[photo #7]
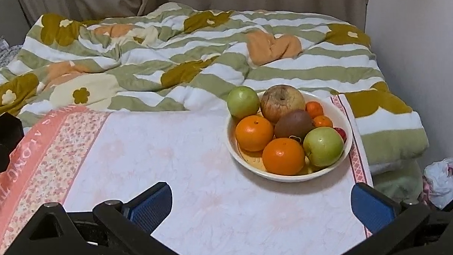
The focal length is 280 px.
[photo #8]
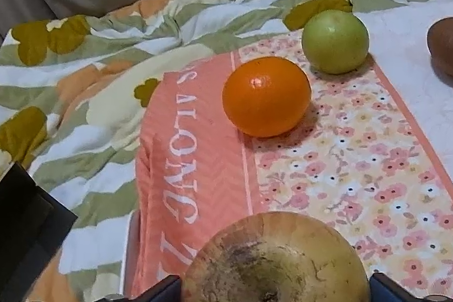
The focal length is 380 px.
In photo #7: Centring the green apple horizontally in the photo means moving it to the left.
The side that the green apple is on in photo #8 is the right.
